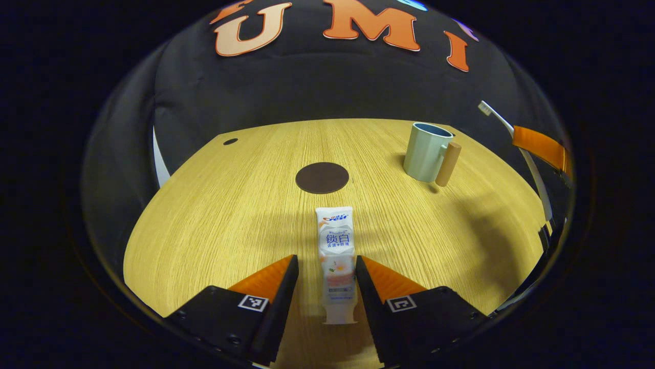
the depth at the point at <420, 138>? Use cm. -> 22.8cm
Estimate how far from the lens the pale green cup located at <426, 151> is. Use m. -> 0.231m
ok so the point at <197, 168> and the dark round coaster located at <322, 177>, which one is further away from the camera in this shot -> the point at <197, 168>
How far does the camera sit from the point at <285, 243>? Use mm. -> 187mm
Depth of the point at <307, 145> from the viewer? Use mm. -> 409mm
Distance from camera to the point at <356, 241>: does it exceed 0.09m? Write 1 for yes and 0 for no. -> 1
